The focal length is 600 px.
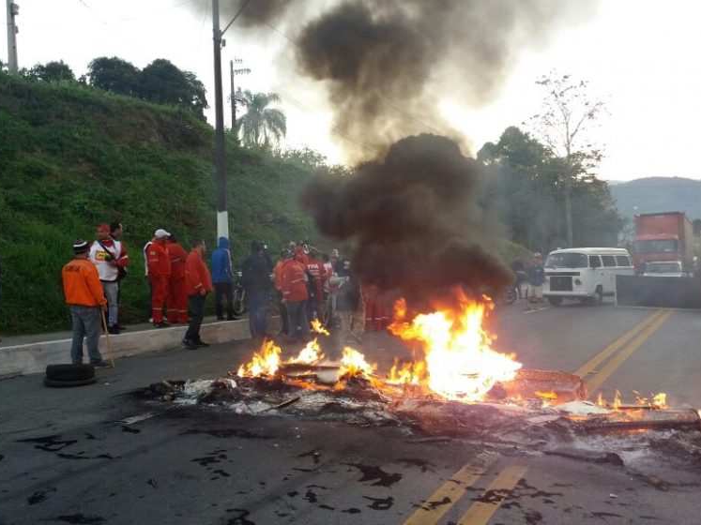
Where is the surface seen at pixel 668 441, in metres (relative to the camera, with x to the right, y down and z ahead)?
(2.42, 1.36, 4.57)

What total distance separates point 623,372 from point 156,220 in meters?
12.8

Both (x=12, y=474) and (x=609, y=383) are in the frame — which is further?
(x=609, y=383)

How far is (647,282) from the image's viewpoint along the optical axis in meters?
19.2

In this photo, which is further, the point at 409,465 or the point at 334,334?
the point at 334,334

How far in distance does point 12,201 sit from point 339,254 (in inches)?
314

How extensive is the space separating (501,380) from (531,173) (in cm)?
3160

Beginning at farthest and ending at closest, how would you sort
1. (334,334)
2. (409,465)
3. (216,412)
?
(334,334)
(216,412)
(409,465)

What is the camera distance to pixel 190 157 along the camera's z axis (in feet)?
69.9

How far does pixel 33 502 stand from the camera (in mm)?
3667

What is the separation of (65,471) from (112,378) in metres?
3.65

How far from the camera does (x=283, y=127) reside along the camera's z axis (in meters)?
34.2

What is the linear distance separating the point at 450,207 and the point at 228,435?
397 cm

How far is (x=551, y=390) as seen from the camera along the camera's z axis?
6.22 meters

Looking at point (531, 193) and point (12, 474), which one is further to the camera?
point (531, 193)

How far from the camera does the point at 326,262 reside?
1453 cm

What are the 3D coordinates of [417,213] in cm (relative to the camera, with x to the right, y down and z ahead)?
(81, -60, 735)

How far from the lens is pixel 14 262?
12090 mm

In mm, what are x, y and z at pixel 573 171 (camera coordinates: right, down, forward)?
(15324, -6275, 41336)

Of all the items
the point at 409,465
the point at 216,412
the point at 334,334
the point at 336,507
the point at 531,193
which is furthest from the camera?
the point at 531,193

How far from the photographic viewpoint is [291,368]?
702cm

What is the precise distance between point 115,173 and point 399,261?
44.0 ft

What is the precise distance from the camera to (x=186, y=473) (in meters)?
4.15
